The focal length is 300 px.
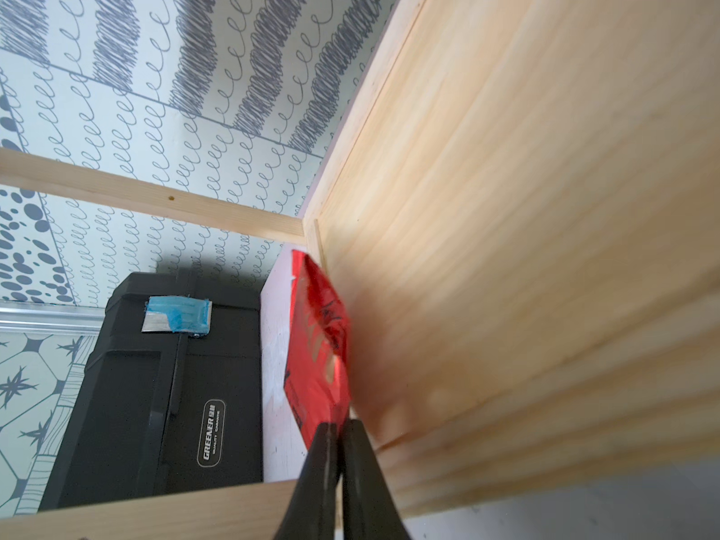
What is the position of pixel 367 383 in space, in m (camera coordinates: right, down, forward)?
(0.003, 0.046, 0.133)

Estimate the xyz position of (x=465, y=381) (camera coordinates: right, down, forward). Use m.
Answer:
(0.030, 0.030, 0.091)

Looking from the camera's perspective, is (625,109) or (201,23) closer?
(625,109)

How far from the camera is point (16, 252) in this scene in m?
0.350

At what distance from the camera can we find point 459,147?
107mm

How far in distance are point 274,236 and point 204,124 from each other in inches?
6.01

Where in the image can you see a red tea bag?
[318,345]

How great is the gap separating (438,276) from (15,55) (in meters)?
0.349

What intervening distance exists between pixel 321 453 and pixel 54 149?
0.377 m

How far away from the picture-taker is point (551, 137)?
8.0 cm

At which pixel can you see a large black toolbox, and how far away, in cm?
(169, 397), 29.5 cm

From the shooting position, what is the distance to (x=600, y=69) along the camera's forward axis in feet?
0.237

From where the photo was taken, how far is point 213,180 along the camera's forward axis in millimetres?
328

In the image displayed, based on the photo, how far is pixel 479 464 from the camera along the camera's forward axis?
0.082 meters

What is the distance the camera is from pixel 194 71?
0.799 ft

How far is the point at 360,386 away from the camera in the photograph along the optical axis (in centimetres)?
13.8

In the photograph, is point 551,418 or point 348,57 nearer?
point 551,418
